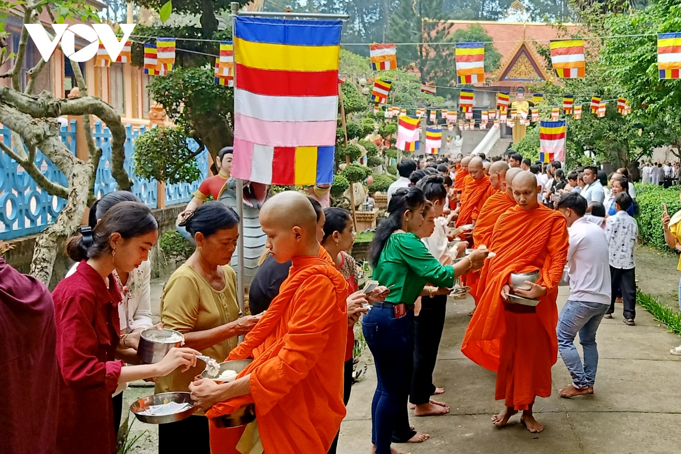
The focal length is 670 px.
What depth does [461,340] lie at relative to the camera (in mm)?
6906

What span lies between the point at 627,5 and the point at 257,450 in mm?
16609

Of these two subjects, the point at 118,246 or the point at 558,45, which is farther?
the point at 558,45

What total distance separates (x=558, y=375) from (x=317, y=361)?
12.8 ft

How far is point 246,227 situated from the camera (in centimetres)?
490

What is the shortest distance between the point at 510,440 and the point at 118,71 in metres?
14.6

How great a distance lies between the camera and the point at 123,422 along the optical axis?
440cm

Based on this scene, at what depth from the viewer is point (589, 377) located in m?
5.32

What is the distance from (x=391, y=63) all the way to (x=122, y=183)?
25.3ft

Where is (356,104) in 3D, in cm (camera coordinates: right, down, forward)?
(31, -232, 1266)

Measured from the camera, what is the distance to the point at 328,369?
2.58 meters

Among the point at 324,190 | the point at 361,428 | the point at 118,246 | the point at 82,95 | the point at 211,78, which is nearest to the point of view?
the point at 118,246

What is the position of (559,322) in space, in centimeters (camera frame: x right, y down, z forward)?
(176, 76, 539)

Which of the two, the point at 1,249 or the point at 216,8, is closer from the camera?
the point at 1,249

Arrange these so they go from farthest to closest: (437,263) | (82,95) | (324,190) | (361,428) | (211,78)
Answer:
(211,78), (324,190), (82,95), (361,428), (437,263)

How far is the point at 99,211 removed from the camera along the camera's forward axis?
3.02 meters

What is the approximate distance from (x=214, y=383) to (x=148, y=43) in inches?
338

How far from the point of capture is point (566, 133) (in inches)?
666

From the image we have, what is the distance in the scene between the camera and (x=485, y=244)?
590cm

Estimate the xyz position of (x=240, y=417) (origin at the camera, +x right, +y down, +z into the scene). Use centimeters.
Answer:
(-37, 70, 248)

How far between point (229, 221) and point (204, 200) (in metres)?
2.74

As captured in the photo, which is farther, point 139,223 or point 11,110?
point 11,110

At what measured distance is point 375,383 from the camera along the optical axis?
5746 millimetres
